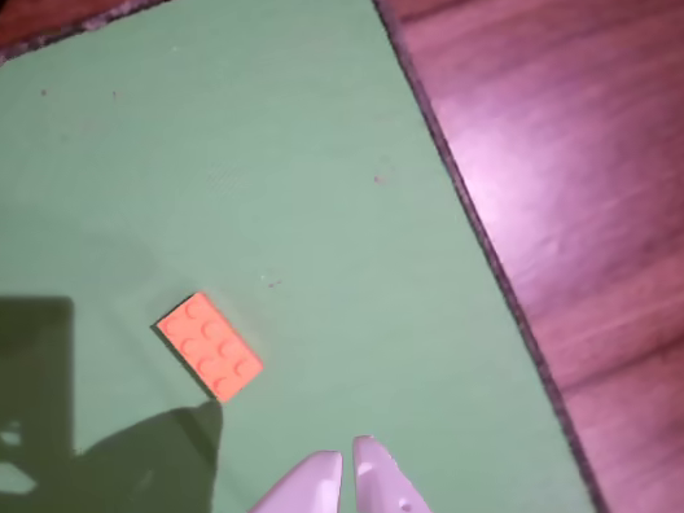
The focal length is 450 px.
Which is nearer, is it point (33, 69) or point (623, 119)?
point (33, 69)

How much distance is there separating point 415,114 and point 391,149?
0.057 feet

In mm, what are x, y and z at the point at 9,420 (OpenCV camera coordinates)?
(-111, 54, 136)

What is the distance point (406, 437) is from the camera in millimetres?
164

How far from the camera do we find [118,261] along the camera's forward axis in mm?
152

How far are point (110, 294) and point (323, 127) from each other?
100 mm

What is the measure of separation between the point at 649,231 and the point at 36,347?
24.0cm

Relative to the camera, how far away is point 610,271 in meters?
0.19

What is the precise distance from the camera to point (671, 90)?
0.706 ft

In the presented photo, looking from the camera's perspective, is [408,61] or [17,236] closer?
[17,236]

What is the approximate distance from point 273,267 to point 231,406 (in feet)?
0.17

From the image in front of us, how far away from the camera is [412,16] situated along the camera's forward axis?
19.4cm

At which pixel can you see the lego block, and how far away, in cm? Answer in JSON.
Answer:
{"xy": [207, 346], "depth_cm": 14.8}

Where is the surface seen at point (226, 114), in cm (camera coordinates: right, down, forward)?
(-4.4, -5.3, 16.9)

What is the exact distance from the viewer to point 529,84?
20.0 centimetres

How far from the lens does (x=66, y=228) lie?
5.92 inches

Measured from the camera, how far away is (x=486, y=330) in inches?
7.02
